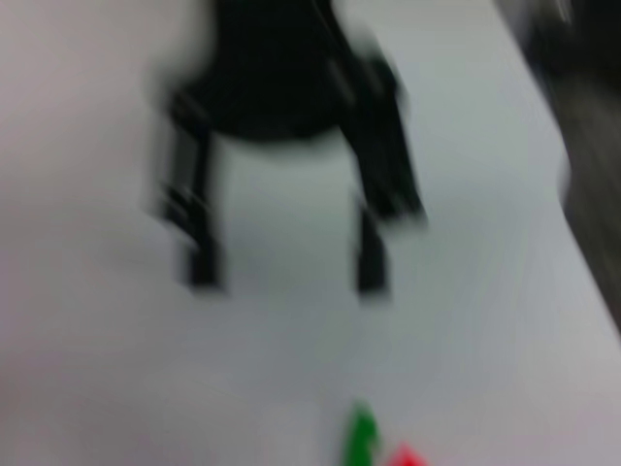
**Question:** Depth ordering question: pixel (155, 50) in front of pixel (546, 440) relative to the camera?
**Answer:** No.

**Question:** Depth ordering question: pixel (510, 200) in front of pixel (379, 380) relative to the camera?
**Answer:** No.

**Question:** Depth estimate for pixel (492, 343), please. Tell me briefly.
**Answer:** About 29.9 cm.

**Question:** Estimate the camera's range to pixel (443, 273). Tell me briefly.
**Answer:** The camera is 31.8 cm from pixel (443, 273).

**Question:** Give the depth of pixel (604, 430) relative to the camera. Tell me briefly.
**Answer:** Around 27.9 cm.

